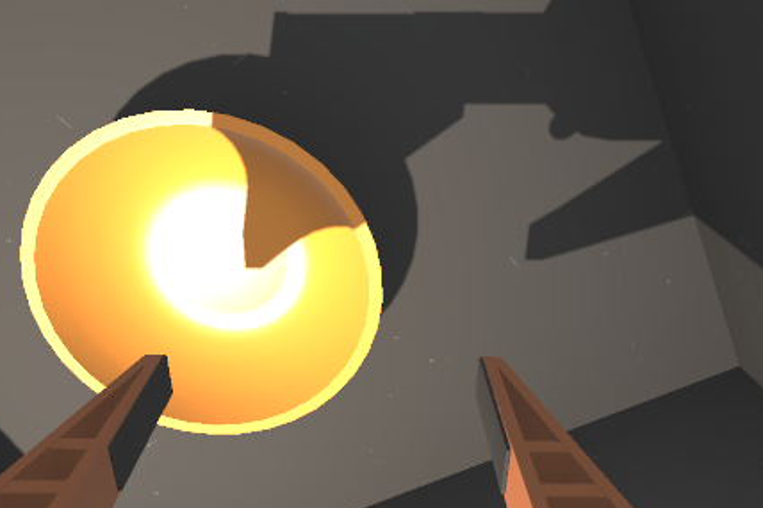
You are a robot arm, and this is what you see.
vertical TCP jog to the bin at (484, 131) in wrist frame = up by 4.2 centimetres
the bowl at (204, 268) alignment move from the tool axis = left by 3.5 centimetres, then up by 0.7 centimetres
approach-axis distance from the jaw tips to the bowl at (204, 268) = 3.8 centimetres
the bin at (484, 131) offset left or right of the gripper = right by 3.8 centimetres
